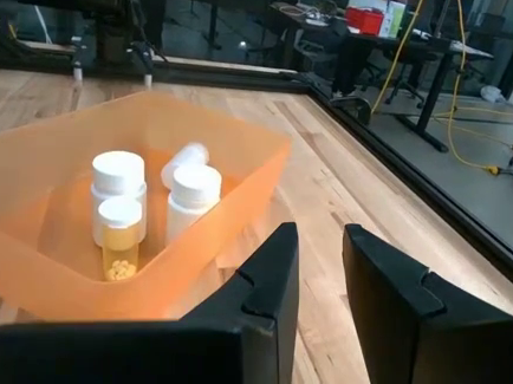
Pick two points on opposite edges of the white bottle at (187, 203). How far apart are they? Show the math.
Real size ≈ 3.4 cm
Endpoints: (168, 202), (212, 205)
Apparent size = √((212 - 168)² + (205 - 202)²) = 44 px
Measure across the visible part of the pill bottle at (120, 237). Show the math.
Real size ≈ 2.1 cm
Endpoints: (103, 239), (137, 236)
Apparent size = √((137 - 103)² + (239 - 236)²) = 34 px
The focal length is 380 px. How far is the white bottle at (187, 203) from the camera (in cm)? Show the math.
Depth = focal length × real size / apparent size = 380 × 3.4 / 44 = 29.4 cm
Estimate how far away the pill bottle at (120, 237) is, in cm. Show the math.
Depth = focal length × real size / apparent size = 380 × 2.1 / 34 = 23.5 cm
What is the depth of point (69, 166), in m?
0.361
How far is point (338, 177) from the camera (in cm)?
48.6
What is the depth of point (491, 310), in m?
0.061
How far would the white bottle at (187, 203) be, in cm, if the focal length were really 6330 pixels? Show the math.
Depth = focal length × real size / apparent size = 6330 × 3.4 / 44 = 489.1 cm
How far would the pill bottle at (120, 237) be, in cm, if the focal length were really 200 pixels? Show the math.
Depth = focal length × real size / apparent size = 200 × 2.1 / 34 = 12.4 cm
